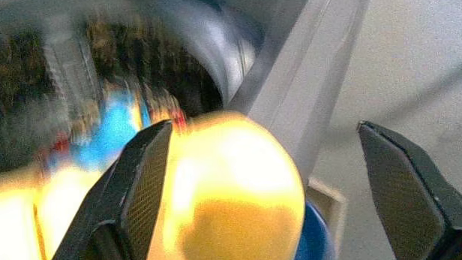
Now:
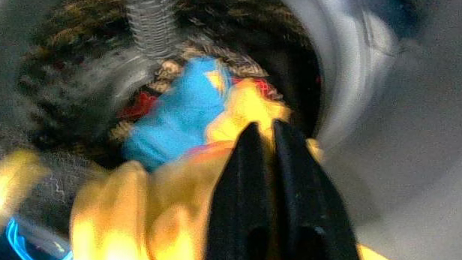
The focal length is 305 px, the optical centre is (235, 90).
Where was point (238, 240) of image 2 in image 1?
on the gripper
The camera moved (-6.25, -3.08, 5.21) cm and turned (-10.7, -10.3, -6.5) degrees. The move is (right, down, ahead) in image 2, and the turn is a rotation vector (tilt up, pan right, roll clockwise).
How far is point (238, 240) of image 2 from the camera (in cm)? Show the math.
Same point in image 1: it moves with the camera, so can't triangulate
Depth: about 6.4 cm
